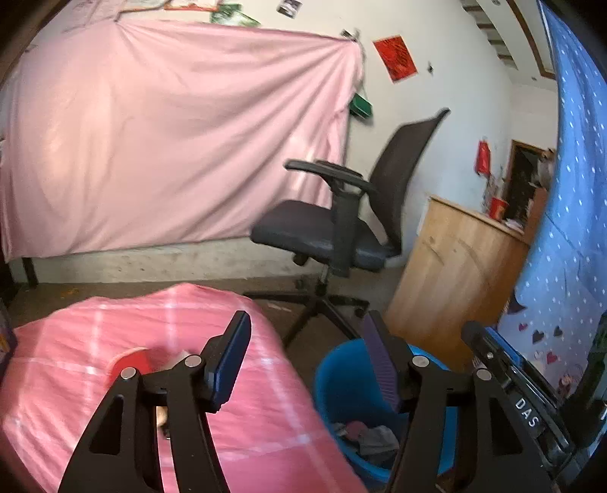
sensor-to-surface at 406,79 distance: 110 centimetres
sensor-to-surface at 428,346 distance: 64 centimetres
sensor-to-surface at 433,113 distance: 130 centimetres
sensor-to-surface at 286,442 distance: 15 centimetres
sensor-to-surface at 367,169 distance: 129 centimetres
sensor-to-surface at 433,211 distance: 63 centimetres
